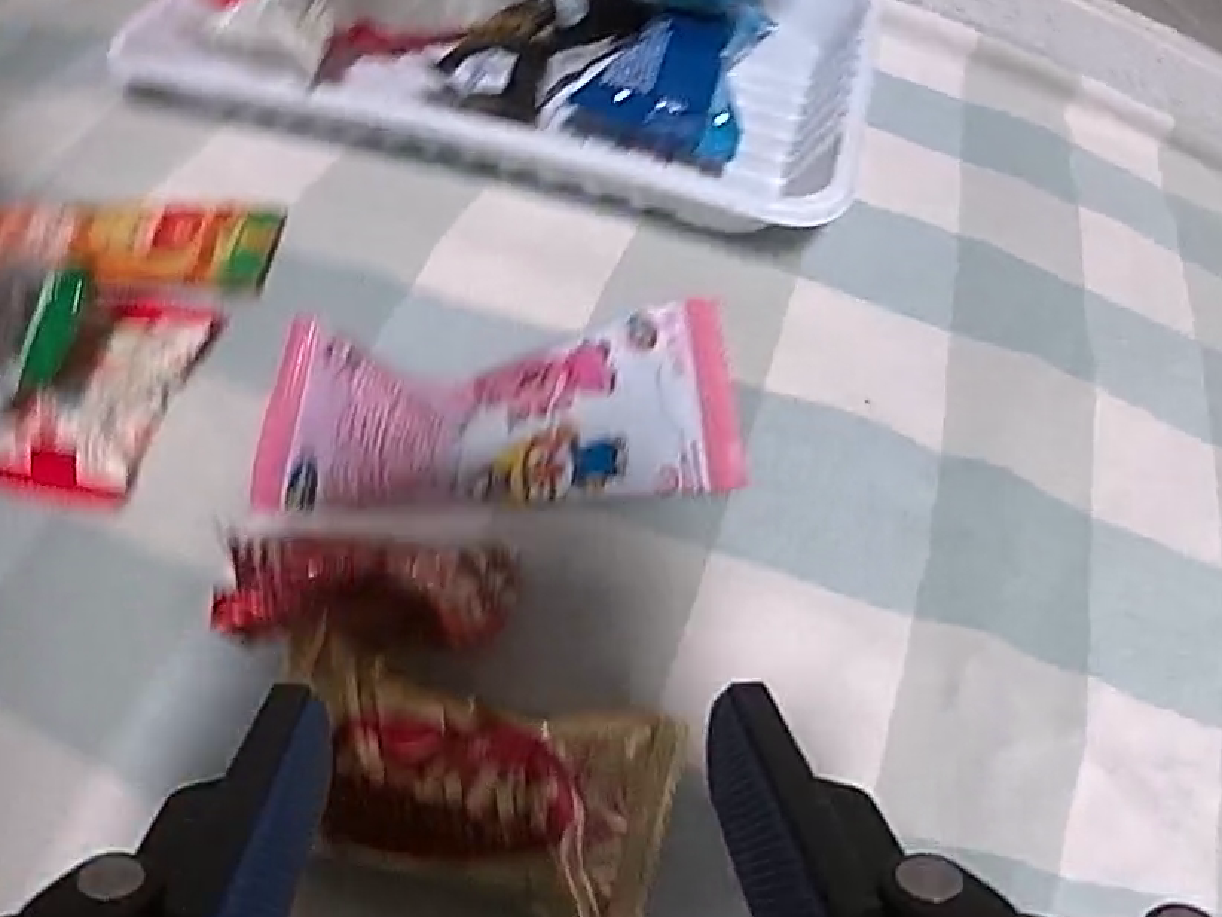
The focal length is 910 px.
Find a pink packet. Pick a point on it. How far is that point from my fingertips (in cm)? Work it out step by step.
Where the fingertips would meet: at (522, 721), depth ≈ 12.9 cm
Pink packet: at (623, 410), depth ≈ 21.5 cm
Forward = object depth - fingertip depth = 21.5 - 12.9 = 8.6 cm
Right of the fingertips ≈ 2.5 cm
Down from the fingertips ≈ -5.1 cm
Total distance = √(forward² + right² + down²) = √(8.6² + 2.5² + (-5.1)²) = 10.3 cm
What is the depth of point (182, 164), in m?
0.299
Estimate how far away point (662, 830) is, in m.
0.173
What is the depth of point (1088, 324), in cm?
27.1
